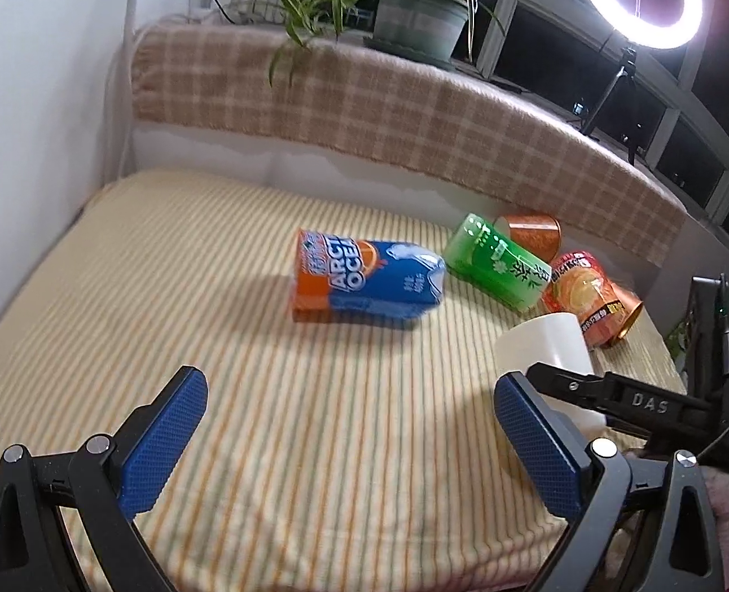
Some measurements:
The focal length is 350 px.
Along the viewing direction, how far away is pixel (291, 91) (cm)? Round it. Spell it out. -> Thirty-four centimetres
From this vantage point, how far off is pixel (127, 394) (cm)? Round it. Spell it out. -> Eighteen centimetres
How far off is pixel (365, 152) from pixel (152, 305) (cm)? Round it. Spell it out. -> Twenty-nine centimetres
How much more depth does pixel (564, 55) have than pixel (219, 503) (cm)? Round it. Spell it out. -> Sixty-seven centimetres
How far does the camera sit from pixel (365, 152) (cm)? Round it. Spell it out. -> Thirty-nine centimetres
